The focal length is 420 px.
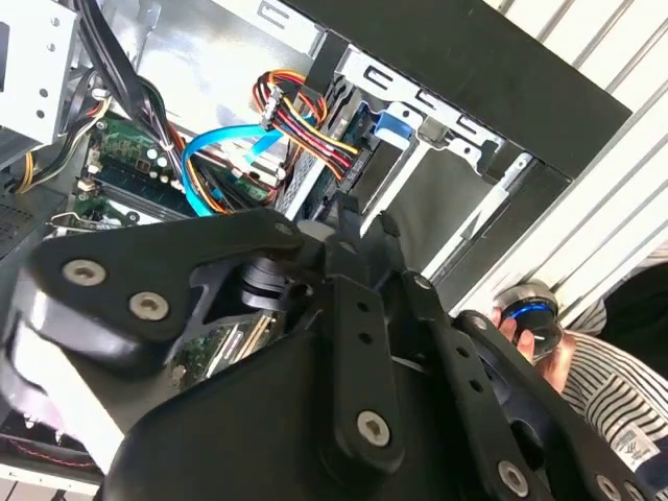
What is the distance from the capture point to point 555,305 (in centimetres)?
45.3

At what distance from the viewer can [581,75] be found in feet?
0.545

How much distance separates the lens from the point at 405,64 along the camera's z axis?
0.160m

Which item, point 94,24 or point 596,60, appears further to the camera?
point 596,60

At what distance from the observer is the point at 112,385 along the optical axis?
64 mm

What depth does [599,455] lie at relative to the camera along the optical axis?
8.5 cm

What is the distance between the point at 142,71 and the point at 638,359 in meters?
0.799

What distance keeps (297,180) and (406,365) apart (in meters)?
0.177

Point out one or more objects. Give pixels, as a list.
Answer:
- coloured power cables (304, 99)

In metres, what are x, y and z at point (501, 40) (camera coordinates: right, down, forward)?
(0.065, -0.079, 0.156)

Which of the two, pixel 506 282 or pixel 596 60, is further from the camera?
pixel 506 282

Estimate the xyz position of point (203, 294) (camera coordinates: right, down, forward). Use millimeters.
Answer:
(-30, 11, 97)

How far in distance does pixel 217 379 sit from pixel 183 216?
0.975 ft

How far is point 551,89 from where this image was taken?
168 mm

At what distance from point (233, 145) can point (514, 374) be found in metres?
0.246

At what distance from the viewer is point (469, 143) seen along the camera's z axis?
0.638 ft

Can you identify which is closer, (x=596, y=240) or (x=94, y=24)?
(x=94, y=24)

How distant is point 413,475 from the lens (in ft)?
0.219
